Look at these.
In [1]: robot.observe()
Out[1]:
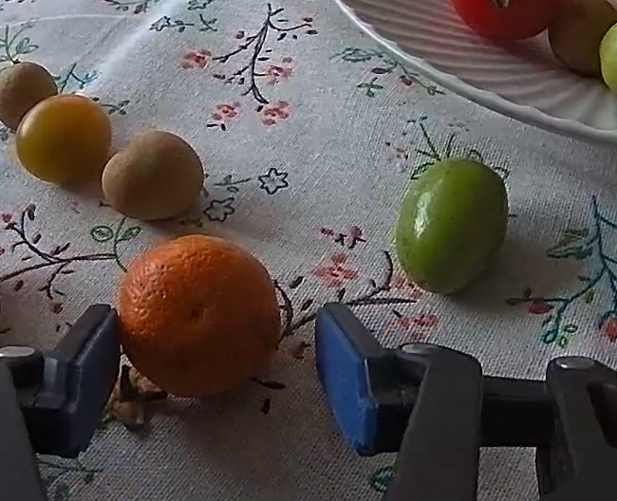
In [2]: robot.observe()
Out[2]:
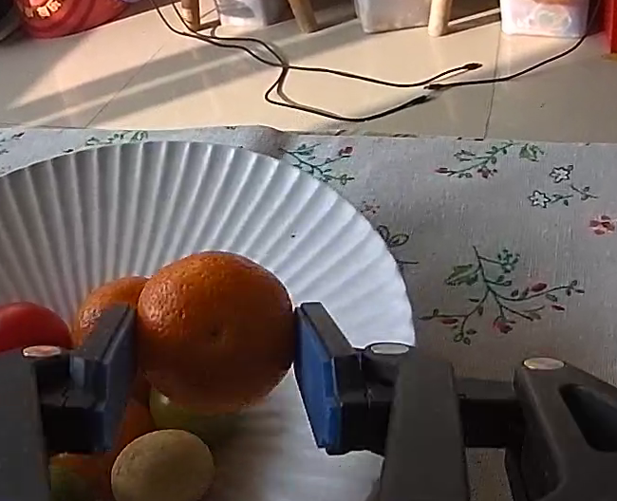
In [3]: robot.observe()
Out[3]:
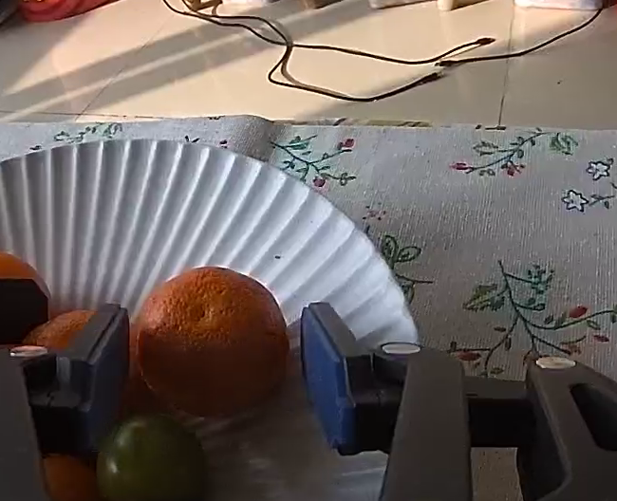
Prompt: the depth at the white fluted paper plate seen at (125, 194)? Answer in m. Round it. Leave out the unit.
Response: 0.22

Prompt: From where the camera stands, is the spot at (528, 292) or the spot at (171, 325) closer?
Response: spot at (171, 325)

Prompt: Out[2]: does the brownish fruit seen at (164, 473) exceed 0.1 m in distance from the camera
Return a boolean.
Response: true

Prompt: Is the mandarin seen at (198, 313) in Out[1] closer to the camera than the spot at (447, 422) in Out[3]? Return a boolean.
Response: false

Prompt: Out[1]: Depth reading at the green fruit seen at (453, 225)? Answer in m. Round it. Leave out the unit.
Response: 0.16

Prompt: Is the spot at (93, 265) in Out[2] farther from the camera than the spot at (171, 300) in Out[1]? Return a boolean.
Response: true

